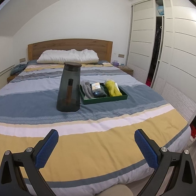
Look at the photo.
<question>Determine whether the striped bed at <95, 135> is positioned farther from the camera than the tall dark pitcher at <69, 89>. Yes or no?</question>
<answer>No</answer>
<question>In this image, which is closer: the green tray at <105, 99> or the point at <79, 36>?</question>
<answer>The green tray at <105, 99></answer>
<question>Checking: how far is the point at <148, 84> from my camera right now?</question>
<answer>180.5 centimeters</answer>
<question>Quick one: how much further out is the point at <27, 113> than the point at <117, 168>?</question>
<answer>15.3 centimeters</answer>
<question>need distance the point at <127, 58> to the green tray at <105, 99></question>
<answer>194.3 centimeters</answer>
